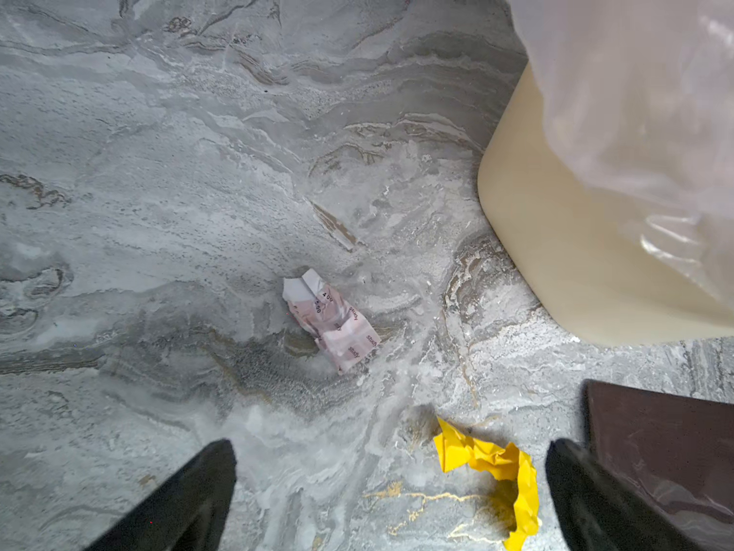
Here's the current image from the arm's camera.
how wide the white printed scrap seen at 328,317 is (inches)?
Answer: 1.3
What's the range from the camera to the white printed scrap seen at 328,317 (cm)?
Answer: 22.2
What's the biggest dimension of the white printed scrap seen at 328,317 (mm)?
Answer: 70
